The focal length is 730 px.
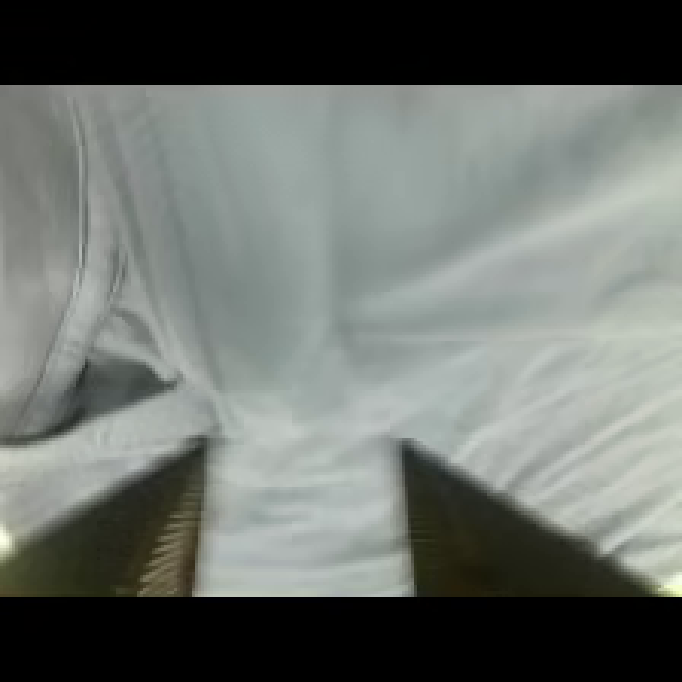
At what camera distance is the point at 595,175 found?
8.54 inches

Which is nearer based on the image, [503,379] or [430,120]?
[430,120]

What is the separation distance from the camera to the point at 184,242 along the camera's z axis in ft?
0.633

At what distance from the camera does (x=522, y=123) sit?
19.7cm

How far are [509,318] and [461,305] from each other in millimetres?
22

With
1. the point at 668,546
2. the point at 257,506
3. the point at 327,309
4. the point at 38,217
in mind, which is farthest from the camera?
the point at 668,546

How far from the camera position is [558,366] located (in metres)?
0.274

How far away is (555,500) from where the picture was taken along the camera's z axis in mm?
342

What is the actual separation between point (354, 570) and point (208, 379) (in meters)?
0.147

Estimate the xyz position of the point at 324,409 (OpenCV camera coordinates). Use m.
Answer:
(0.002, 0.020, 0.253)

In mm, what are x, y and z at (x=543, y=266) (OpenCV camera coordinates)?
(73, -28, 236)

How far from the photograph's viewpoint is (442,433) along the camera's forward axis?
281mm

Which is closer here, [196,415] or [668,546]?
[196,415]

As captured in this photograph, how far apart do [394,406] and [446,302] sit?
0.047 meters

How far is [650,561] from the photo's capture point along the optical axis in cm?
42.1

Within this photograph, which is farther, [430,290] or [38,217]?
[430,290]

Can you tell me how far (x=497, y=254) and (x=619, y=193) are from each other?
0.135 ft

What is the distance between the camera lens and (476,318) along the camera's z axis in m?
0.243

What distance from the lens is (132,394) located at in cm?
22.3

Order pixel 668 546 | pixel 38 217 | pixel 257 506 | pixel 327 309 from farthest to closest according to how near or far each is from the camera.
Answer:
1. pixel 668 546
2. pixel 257 506
3. pixel 327 309
4. pixel 38 217

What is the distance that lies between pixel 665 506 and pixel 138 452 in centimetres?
28.1

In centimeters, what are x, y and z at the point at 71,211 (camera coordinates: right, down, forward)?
(-6.0, -3.4, 17.8)

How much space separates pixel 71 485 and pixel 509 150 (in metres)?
0.172
